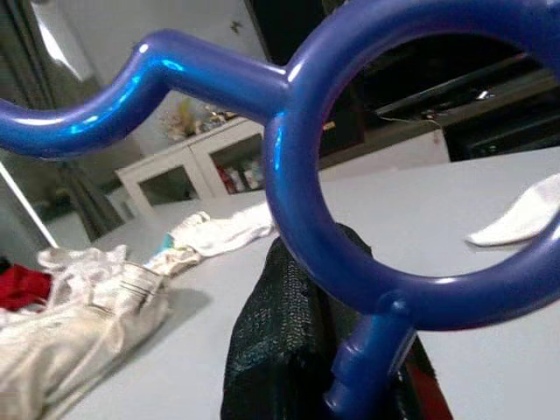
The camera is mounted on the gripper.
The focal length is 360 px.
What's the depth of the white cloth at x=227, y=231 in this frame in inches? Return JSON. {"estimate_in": 28.9}
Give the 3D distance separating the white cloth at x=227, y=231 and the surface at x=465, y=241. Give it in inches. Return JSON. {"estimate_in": 17.8}
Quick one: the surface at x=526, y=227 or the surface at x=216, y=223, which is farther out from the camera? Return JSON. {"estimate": "surface at x=216, y=223"}
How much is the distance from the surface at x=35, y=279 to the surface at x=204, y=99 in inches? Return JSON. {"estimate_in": 34.5}
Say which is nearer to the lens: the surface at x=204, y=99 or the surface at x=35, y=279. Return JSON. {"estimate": "surface at x=204, y=99"}
